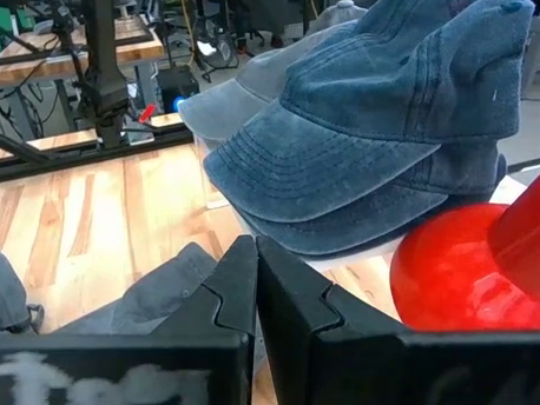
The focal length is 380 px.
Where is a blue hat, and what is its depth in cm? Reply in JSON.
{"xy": [401, 88], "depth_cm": 22.4}
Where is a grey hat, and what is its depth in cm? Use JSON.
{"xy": [216, 111], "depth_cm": 32.7}
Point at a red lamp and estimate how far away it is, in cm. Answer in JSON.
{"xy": [499, 267], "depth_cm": 19.0}
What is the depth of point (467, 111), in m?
0.22
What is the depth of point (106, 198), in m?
0.66
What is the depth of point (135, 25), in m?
2.06
